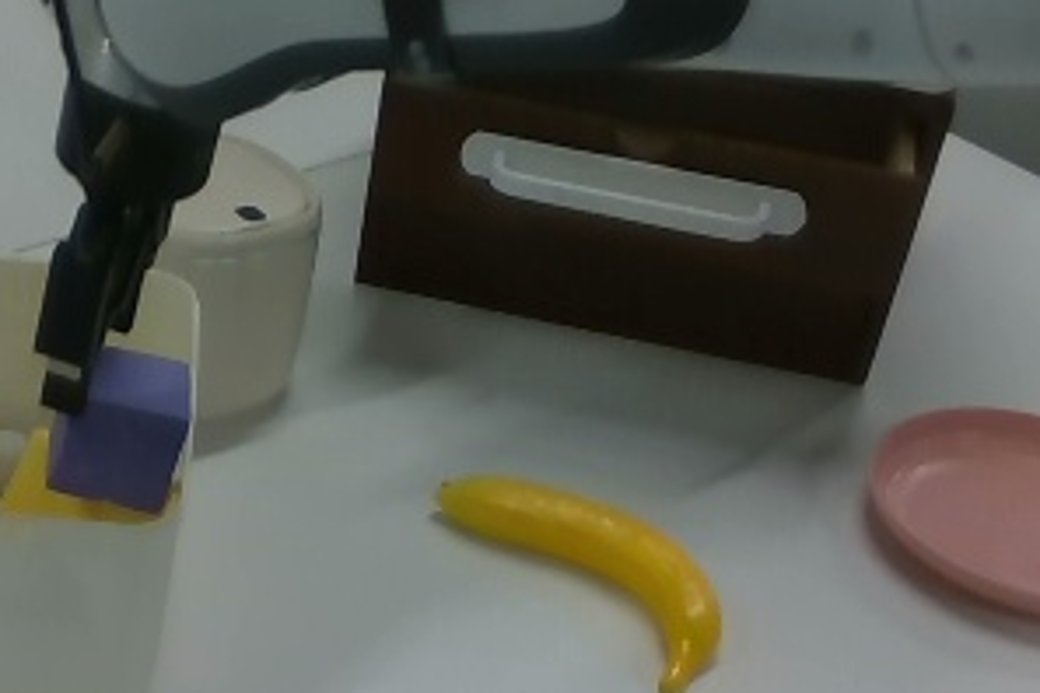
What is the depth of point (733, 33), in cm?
69.7
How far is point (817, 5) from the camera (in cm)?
68.7
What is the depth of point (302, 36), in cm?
76.2
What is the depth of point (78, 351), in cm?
98.2
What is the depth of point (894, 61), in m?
0.70
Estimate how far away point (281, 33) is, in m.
0.76
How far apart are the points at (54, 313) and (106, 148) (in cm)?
7.9
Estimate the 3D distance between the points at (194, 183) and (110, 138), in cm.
4.8
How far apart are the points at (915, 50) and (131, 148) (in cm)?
37.6
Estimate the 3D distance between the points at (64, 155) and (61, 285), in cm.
6.1
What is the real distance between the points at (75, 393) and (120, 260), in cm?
7.0
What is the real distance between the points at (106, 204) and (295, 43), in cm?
22.6
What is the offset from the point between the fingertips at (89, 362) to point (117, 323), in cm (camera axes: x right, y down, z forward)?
1.3, -2.0, 2.9
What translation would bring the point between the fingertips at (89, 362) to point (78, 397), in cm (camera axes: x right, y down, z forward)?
-0.3, 1.7, -4.2
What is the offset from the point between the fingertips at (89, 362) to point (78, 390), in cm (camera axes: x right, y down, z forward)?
-0.2, 1.4, -4.5
